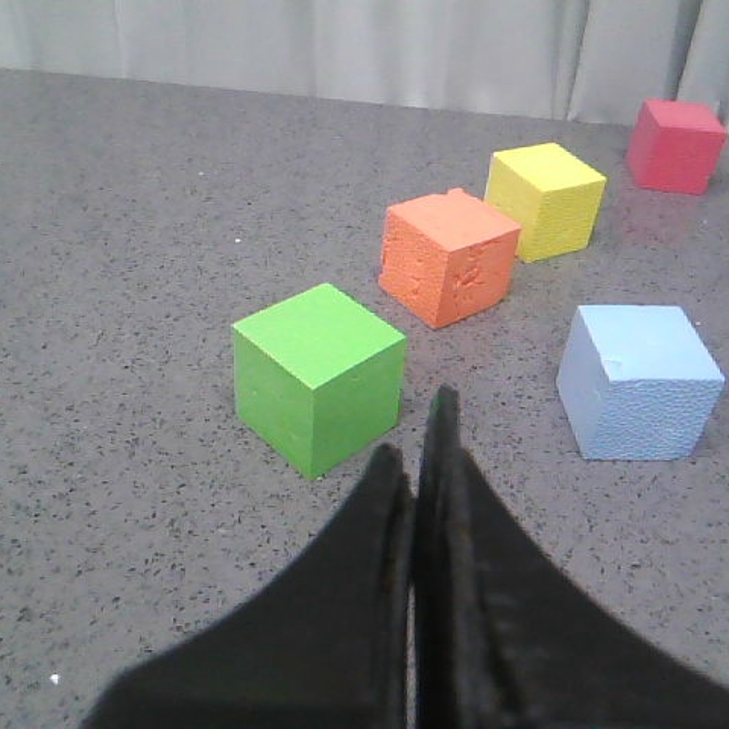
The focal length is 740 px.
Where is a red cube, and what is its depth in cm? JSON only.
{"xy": [676, 137], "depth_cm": 63.3}
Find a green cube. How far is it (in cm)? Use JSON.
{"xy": [318, 365], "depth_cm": 33.8}
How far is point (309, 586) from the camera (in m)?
0.08
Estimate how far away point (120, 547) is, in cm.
32.4
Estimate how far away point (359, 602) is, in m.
0.07
